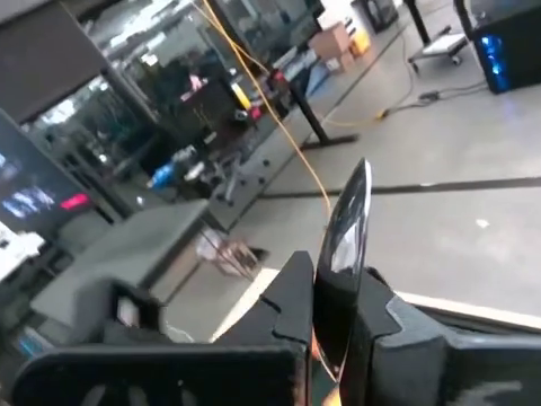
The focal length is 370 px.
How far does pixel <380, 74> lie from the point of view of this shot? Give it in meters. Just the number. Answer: 4.082
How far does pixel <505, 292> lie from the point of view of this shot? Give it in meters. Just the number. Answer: 1.378
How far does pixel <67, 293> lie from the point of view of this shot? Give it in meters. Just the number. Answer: 1.132
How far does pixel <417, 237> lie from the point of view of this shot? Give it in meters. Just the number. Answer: 1.868
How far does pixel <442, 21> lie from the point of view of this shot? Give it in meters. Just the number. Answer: 3.943
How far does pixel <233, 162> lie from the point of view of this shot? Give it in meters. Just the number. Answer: 3.717
